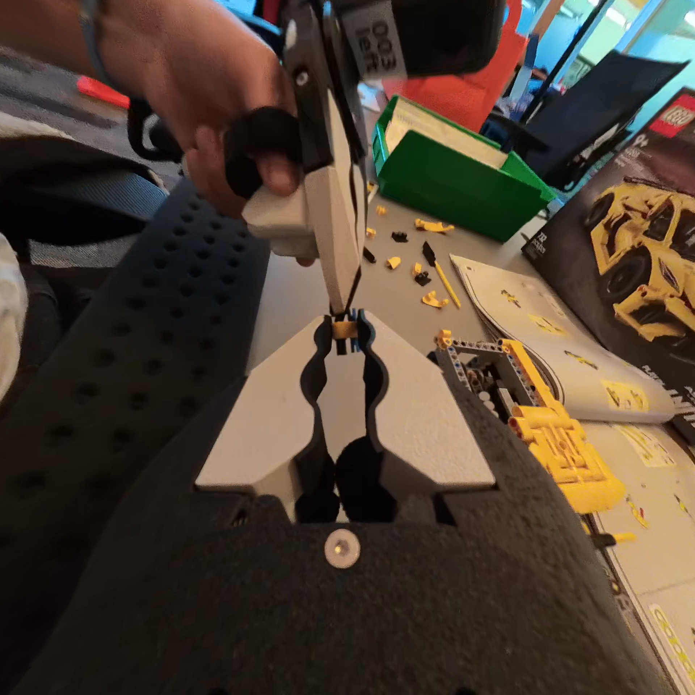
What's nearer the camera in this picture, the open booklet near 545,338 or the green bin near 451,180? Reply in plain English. Depth-wise, of the open booklet near 545,338 and the green bin near 451,180, the nearer is the open booklet.
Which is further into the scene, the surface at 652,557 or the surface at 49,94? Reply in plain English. Of the pair the surface at 652,557 and the surface at 49,94, the one farther out is the surface at 49,94.
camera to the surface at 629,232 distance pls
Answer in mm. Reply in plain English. Along the camera's viewing axis, the surface at 629,232 is 415 mm out.
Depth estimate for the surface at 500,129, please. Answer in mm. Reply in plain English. The estimated depth of the surface at 500,129 from the camera is 1876 mm.
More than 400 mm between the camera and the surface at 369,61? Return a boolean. False
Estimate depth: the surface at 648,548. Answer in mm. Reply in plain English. Relative to the camera, the surface at 648,548 sits at a depth of 235 mm.
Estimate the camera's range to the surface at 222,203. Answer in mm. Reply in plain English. Along the camera's viewing axis, the surface at 222,203 is 191 mm out.
